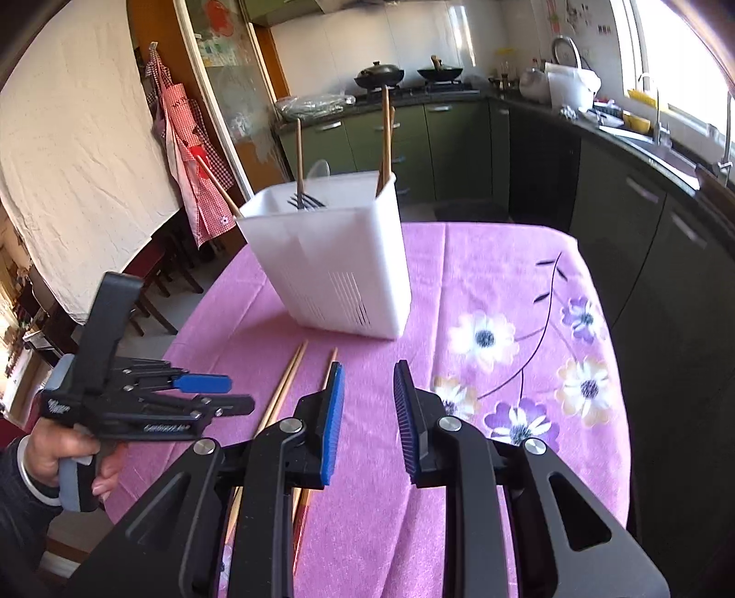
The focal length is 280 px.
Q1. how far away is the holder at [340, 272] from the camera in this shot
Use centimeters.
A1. Around 23.5 cm

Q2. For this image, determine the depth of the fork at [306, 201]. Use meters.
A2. Around 0.240 m

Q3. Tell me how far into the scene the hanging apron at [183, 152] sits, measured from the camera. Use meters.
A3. Around 0.889 m

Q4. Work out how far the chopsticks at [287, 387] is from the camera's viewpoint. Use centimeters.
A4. Around 27.8 cm

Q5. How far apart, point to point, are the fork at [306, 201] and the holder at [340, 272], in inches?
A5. Around 2.9 in

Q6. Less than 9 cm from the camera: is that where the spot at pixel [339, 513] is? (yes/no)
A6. No

